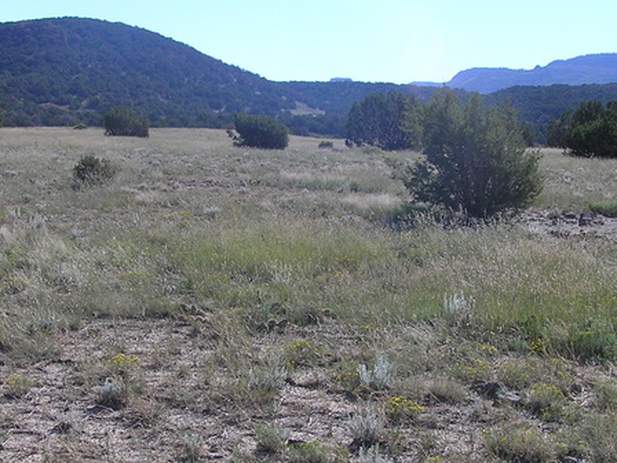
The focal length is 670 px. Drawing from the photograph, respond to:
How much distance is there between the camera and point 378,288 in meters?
7.03

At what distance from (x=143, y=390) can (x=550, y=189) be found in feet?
50.3

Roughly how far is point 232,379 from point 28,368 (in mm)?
1610

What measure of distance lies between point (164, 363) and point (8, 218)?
24.7 ft

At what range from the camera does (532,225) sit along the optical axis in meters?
13.1

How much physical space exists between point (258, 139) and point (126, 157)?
1908 cm

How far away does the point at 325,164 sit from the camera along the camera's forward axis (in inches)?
1089

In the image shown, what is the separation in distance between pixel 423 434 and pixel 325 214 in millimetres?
9382

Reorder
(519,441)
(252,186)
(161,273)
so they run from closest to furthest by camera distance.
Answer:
1. (519,441)
2. (161,273)
3. (252,186)

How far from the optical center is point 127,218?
11.9m

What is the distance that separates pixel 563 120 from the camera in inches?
1904

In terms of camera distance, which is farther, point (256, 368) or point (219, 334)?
point (219, 334)

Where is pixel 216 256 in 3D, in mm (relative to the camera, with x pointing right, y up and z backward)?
(-1145, -322, -8328)

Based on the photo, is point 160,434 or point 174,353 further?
point 174,353

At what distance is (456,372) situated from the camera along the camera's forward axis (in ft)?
15.9

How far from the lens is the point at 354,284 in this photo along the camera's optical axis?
729 cm

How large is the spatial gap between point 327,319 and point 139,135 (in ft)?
140

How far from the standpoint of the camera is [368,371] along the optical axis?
195 inches

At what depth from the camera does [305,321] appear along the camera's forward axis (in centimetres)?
629

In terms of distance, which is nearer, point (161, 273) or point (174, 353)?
point (174, 353)

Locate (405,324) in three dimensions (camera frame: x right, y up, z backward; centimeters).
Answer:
(85, -82, -596)

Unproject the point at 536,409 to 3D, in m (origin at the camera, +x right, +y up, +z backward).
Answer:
(1.45, -1.14, -4.34)

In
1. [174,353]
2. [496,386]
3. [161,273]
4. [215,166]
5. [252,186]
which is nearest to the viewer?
[496,386]
